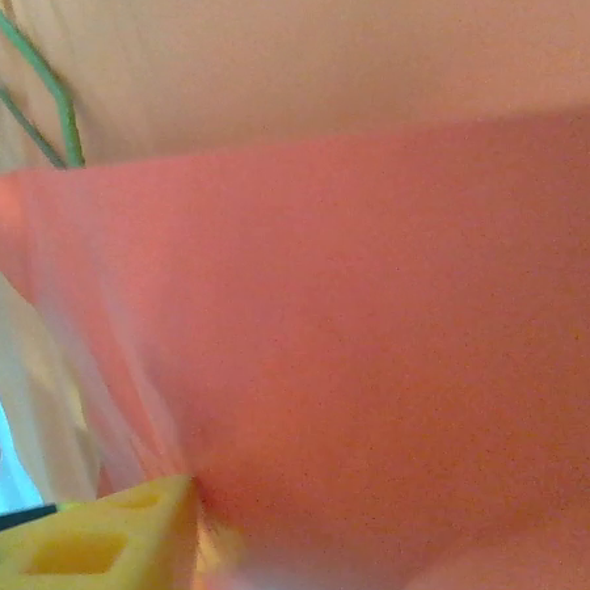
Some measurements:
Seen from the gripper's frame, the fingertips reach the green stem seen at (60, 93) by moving 0.075 m left, 0.065 m up and 0.118 m forward.
